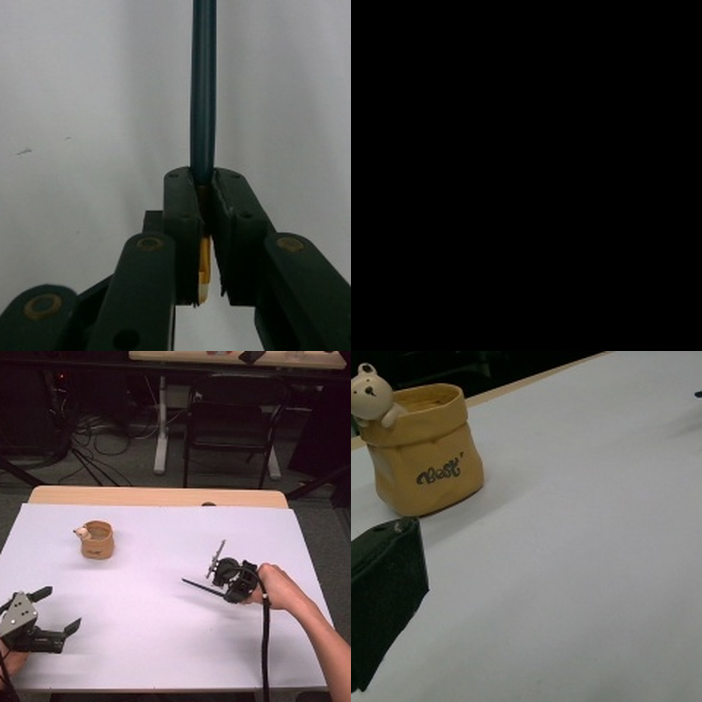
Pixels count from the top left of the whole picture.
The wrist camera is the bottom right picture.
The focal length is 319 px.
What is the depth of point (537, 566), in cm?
19.9
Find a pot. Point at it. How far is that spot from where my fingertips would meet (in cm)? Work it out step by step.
Where the fingertips would meet: at (588, 532), depth ≈ 11.2 cm
Pot: at (421, 461), depth ≈ 22.2 cm
Forward = object depth - fingertip depth = 22.2 - 11.2 = 11.0 cm
Right of the fingertips ≈ -10.7 cm
Down from the fingertips ≈ -4.8 cm
Distance = sqrt(forward^2 + right^2 + down^2) = sqrt(11.0^2 + (-10.7)^2 + (-4.8)^2) = 16.1 cm
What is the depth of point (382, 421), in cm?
19.9
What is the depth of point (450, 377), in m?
1.353
